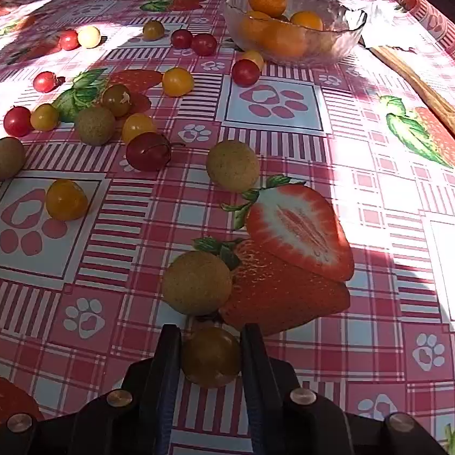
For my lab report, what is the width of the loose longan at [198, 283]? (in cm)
2.5cm
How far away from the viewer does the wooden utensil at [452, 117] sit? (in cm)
20.2cm
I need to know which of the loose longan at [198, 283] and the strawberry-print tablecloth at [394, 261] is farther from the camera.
the strawberry-print tablecloth
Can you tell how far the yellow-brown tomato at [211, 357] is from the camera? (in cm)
11.1cm
